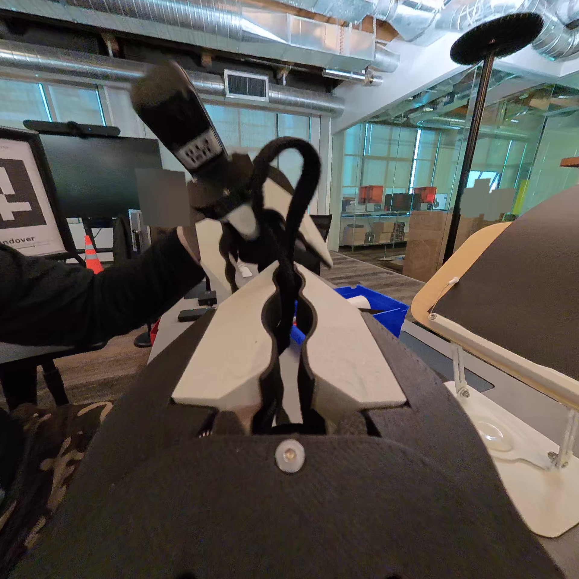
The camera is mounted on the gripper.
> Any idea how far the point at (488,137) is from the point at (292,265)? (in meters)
5.67 meters
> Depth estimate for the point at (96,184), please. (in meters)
Depth: 3.08 meters.
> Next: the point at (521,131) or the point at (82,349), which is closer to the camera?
The point at (82,349), by the look of it.
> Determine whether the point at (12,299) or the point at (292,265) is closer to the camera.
I'd say the point at (292,265).
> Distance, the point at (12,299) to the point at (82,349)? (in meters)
It's about 0.19 meters.
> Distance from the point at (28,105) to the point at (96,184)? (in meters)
2.31 meters
